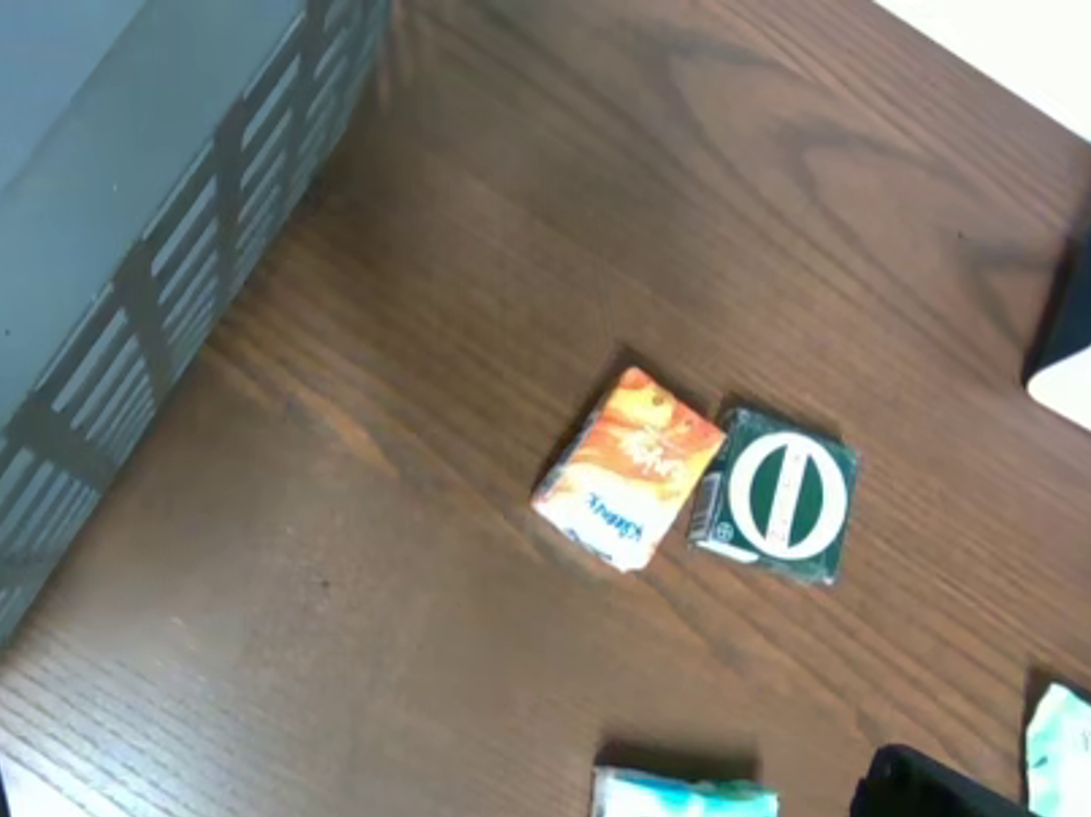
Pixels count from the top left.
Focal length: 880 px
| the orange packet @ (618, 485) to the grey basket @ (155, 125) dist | 24 cm |
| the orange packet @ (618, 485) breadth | 5 cm |
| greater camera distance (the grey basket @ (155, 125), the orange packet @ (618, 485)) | the orange packet |
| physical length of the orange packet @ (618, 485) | 7 cm |
